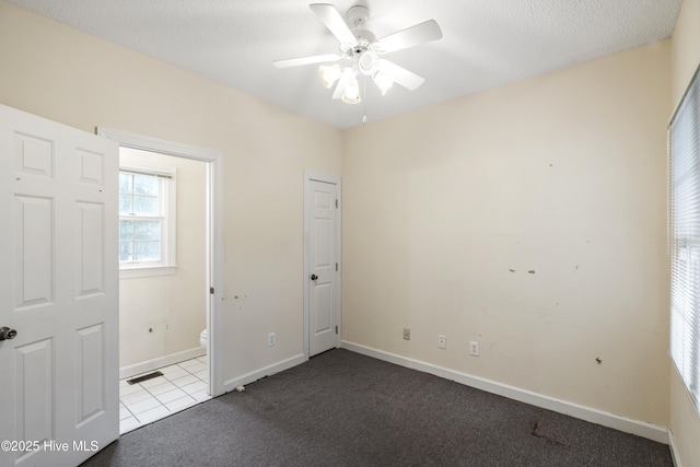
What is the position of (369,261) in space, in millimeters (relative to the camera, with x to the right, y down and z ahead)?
(222, 329, 3773)

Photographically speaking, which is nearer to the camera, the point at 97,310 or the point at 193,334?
the point at 97,310

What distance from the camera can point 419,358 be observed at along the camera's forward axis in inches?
132

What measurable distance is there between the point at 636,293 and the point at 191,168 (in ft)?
13.8

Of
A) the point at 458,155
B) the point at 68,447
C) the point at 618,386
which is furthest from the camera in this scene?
the point at 458,155

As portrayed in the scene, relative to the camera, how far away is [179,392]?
2.90 meters

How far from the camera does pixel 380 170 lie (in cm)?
367

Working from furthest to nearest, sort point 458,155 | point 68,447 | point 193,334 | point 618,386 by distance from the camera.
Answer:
point 193,334, point 458,155, point 618,386, point 68,447

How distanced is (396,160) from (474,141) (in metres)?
0.84

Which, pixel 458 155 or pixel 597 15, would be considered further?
pixel 458 155

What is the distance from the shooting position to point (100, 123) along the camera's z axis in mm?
2174

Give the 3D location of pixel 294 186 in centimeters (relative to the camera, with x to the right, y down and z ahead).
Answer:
(-59, -50, 348)

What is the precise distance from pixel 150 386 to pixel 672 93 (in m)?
4.67

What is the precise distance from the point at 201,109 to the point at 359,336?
2.86 metres

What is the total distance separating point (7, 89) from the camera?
1.82 m

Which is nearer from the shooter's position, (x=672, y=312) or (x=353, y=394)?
(x=672, y=312)

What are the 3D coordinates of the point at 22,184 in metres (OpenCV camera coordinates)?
(-1.70, -0.25, 1.69)

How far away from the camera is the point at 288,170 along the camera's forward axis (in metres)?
3.41

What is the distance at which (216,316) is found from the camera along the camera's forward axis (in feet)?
9.12

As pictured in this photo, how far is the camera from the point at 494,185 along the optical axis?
9.38 feet

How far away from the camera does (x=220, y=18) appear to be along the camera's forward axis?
6.38 feet

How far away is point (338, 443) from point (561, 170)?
8.45 feet

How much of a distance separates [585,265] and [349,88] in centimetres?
214
